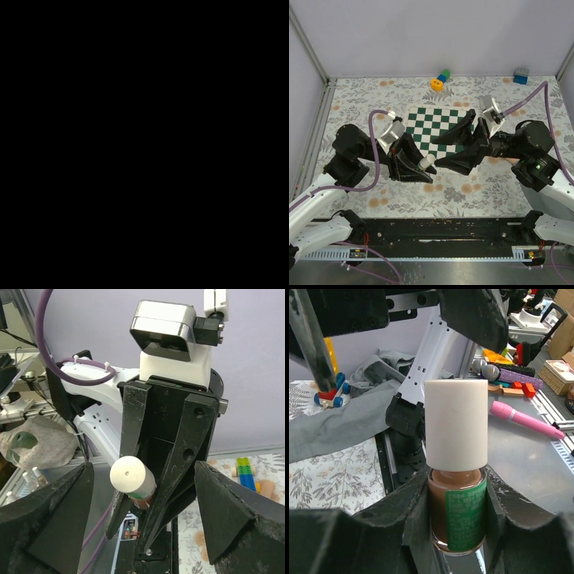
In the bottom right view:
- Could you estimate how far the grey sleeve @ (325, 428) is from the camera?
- 23.2 in
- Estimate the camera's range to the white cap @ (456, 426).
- 3.4 in
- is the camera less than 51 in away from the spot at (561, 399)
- No
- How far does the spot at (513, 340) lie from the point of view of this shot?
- 50.2 in
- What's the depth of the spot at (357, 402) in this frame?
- 24.9 in
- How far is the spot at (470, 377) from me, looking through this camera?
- 35.7 in
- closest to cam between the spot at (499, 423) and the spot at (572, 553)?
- The spot at (572, 553)
